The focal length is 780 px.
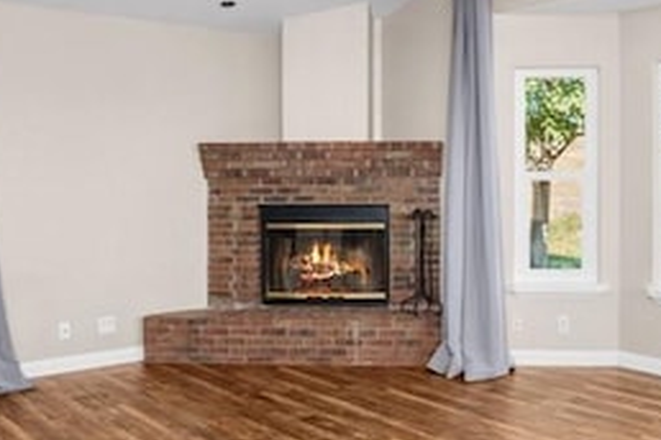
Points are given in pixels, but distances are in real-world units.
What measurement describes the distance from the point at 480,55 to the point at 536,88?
0.50 m

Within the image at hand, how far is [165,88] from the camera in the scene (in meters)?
5.98

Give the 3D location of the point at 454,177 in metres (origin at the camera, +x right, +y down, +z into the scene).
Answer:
(0.85, -0.29, 5.19)

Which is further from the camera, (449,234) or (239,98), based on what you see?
(239,98)

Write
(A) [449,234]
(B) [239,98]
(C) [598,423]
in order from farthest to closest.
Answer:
(B) [239,98], (A) [449,234], (C) [598,423]

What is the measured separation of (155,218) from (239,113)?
1.07 metres

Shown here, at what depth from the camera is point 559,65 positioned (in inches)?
203

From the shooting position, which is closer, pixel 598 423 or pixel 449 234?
pixel 598 423

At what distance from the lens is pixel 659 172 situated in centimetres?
490

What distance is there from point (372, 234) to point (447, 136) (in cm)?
104

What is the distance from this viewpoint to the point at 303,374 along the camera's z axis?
17.7 feet

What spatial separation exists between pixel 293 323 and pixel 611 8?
10.1ft

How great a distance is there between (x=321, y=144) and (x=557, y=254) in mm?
1901

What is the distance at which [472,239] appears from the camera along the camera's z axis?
16.9 ft

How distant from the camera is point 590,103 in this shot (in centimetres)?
515

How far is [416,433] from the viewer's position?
4.08m

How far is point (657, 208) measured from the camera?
4915mm

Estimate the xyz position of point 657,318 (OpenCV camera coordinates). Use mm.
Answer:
(2142, 636, 4963)

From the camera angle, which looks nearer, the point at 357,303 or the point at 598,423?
the point at 598,423

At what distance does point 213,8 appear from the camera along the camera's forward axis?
5.70 meters

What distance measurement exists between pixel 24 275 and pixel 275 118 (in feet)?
7.31

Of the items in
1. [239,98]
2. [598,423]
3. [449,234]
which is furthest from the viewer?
[239,98]

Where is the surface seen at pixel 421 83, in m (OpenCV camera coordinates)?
(0.70, -1.04, 5.73)
